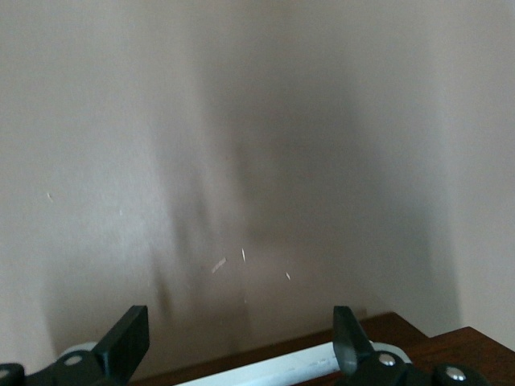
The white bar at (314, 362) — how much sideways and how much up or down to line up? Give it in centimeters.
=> Shift it 4.4cm right and 4.4cm down.
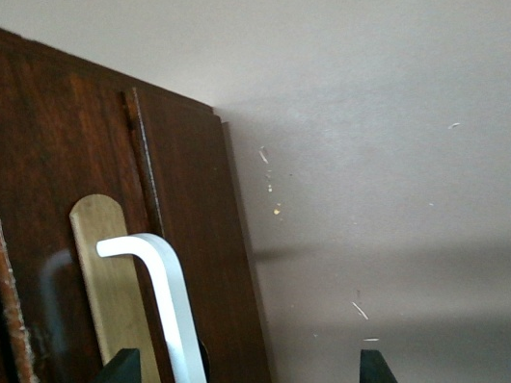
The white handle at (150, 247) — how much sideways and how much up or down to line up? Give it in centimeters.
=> Shift it 4.1cm left and 5.0cm up.
